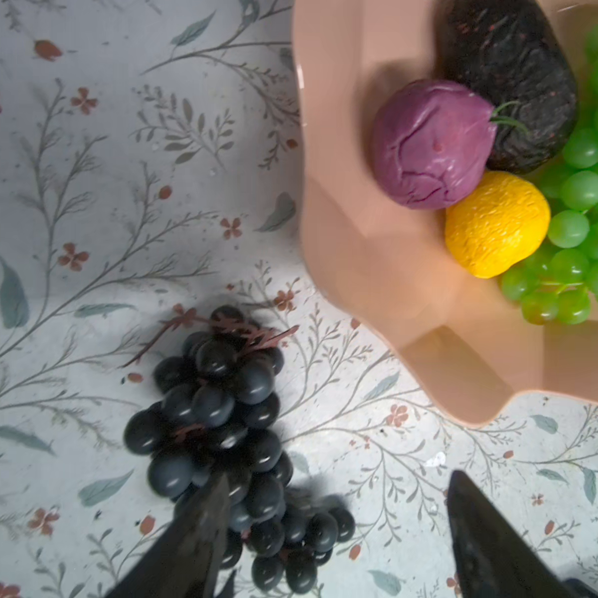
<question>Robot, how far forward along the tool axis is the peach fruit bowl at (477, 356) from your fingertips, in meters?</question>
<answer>0.086 m</answer>
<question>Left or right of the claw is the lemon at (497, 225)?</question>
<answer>Right</answer>
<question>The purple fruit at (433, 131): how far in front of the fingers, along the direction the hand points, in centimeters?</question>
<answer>9.8 cm</answer>
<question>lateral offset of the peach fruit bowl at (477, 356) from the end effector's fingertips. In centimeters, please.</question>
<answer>Right 7.7 cm</answer>
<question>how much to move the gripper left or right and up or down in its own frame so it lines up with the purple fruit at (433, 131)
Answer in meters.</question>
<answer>Right 0.044 m / up 0.083 m</answer>
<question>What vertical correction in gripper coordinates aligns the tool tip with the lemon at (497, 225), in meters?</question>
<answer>Up 0.043 m</answer>
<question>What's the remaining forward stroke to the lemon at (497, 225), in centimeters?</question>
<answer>10.4 cm</answer>
